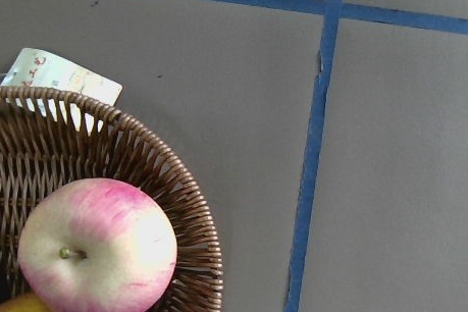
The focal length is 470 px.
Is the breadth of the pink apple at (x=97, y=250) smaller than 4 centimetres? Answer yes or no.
No
